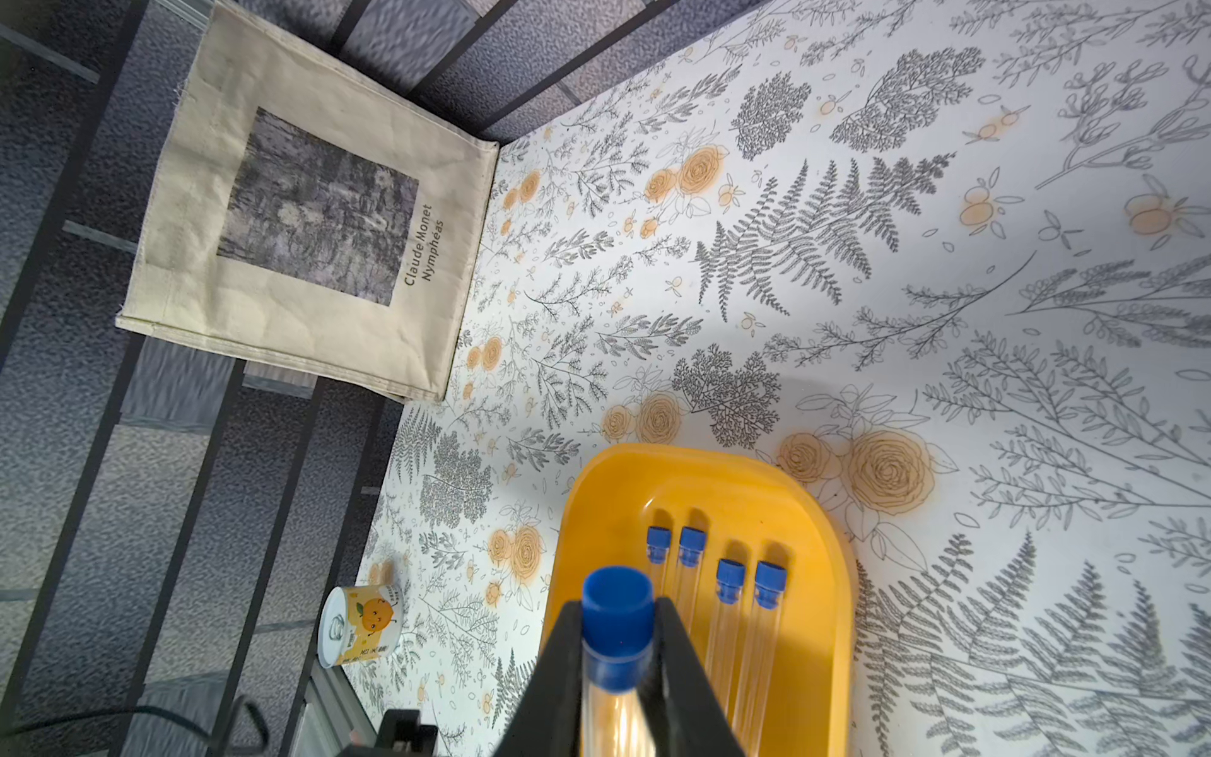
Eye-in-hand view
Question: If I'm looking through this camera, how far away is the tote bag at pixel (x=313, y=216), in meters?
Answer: Around 0.487 m

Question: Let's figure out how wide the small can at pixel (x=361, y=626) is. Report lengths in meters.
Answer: Around 0.090 m

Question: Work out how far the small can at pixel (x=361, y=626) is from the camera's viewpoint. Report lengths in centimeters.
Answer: Around 46.0 cm

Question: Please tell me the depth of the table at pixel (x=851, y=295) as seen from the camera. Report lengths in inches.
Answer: Around 9.7 in

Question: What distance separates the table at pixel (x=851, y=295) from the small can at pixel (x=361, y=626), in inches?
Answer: Around 21.6 in

